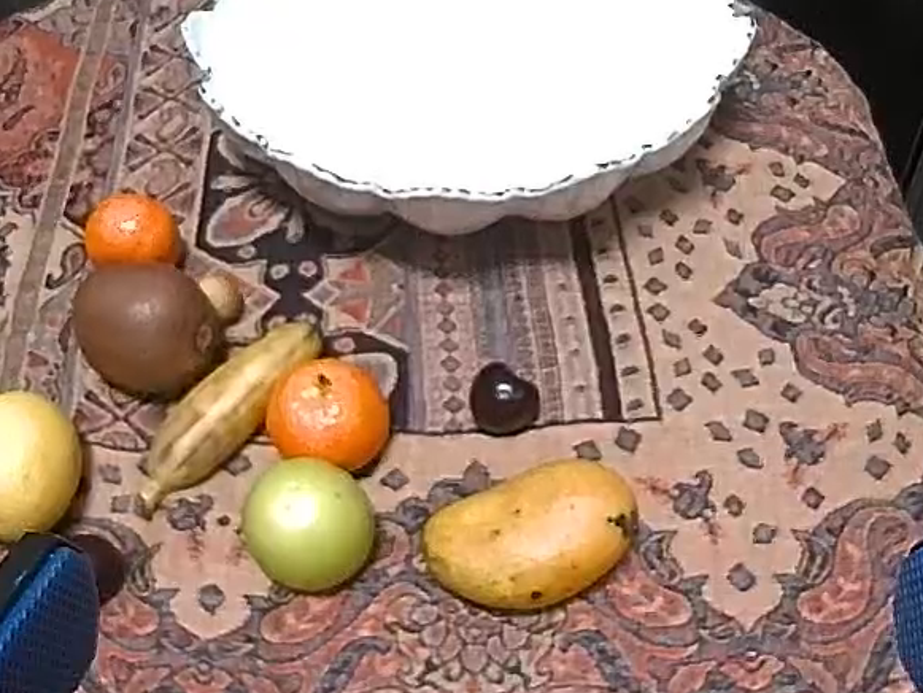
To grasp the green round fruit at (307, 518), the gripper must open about 48 mm.
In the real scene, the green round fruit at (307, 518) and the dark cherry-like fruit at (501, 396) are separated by 95 mm, point to point.
